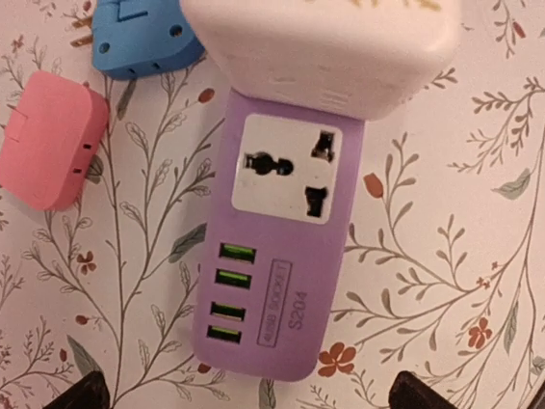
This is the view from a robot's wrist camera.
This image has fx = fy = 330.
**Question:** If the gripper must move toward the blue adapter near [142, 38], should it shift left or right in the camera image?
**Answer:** Left

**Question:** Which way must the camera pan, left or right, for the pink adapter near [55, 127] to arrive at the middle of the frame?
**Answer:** Left

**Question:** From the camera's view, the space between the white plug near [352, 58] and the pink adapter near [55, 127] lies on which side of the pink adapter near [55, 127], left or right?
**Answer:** Right

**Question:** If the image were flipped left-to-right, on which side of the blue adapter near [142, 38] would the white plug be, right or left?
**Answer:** Left

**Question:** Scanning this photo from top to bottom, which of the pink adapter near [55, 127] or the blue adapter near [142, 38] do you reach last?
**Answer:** The pink adapter

